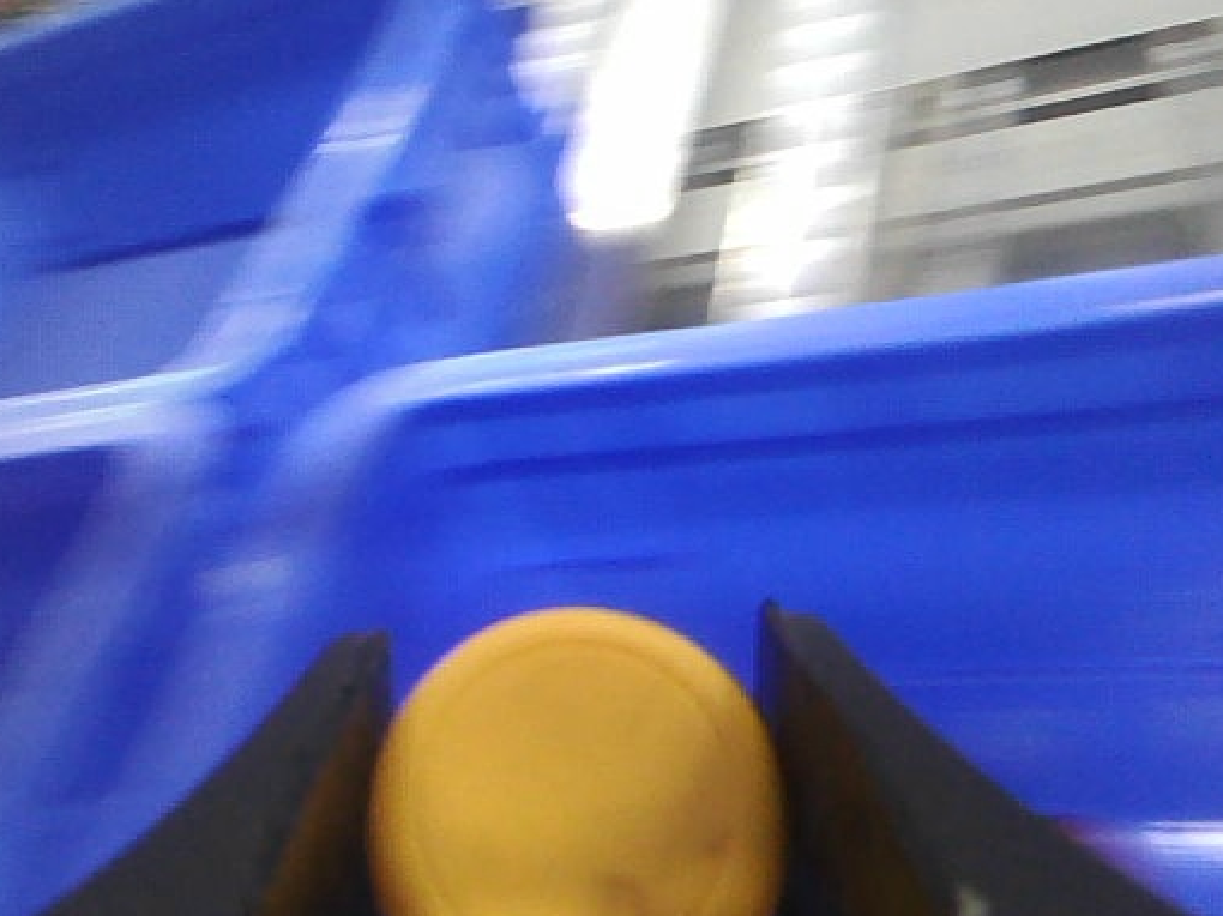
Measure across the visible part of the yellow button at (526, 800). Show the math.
Actual size ≈ 3.5 cm
Edges: (372, 800), (780, 800)
Size in the image = 780 - 372 = 408 px
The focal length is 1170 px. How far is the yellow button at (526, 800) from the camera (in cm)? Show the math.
Depth = focal length * actual size / size in the image = 1170 * 3.5 / 408 = 10.0 cm
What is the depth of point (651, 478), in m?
0.317
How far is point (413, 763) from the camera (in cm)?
10.2
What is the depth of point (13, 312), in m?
0.774
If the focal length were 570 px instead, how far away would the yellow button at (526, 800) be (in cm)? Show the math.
Depth = focal length * actual size / size in the image = 570 * 3.5 / 408 = 4.9 cm
